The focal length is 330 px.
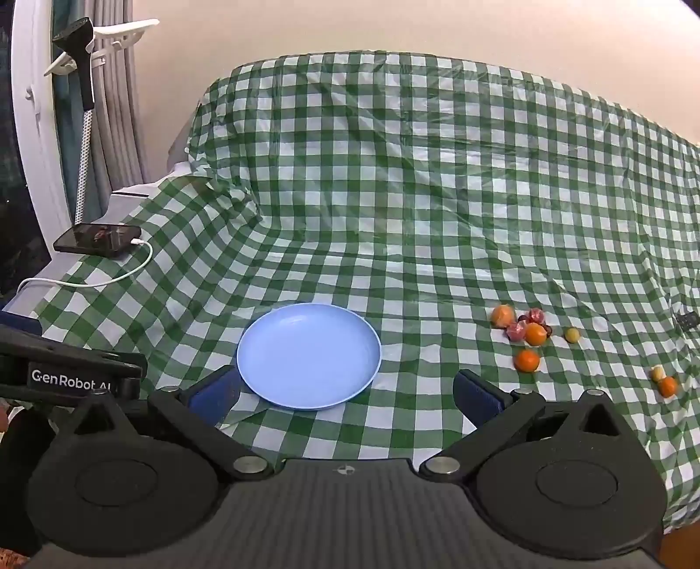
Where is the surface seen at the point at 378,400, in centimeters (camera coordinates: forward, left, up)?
(40.4, -3.9, -13.9)

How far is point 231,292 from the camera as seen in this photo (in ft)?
1.87

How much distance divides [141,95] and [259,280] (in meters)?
0.89

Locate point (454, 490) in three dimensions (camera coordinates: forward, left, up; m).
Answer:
(0.049, -0.019, -0.035)

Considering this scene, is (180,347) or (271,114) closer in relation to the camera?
(180,347)

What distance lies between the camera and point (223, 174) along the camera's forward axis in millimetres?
713

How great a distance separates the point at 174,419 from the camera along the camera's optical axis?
70 millimetres

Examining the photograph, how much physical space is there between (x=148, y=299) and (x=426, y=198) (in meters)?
0.58

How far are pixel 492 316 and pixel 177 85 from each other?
1104 millimetres

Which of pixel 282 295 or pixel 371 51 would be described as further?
pixel 371 51

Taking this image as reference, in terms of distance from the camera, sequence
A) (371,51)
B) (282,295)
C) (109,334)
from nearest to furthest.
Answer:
(109,334) → (282,295) → (371,51)

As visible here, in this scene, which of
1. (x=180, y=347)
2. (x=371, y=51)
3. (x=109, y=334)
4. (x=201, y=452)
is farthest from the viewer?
(x=371, y=51)

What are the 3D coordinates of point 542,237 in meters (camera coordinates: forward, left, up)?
(0.653, -0.448, 0.127)

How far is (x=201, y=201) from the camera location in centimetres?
59.1

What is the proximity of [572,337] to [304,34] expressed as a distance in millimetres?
958

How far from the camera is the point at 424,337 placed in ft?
1.63

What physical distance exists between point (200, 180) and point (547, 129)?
79.3 cm

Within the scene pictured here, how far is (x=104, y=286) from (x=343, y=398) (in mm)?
361

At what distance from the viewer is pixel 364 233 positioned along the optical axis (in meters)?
0.71

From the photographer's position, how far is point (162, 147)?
3.059 feet

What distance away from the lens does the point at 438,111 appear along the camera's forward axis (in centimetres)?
63.6

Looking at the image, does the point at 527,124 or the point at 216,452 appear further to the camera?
the point at 527,124

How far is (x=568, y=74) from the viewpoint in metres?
0.60
